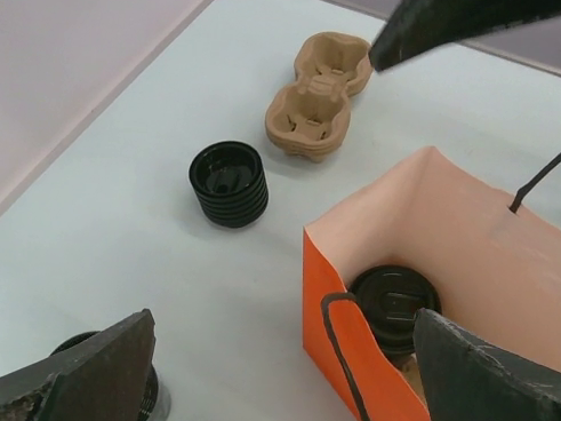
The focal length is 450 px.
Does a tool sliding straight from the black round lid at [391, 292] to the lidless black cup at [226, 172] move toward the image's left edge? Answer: yes
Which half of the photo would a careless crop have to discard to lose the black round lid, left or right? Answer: right
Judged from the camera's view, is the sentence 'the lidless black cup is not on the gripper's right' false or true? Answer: true
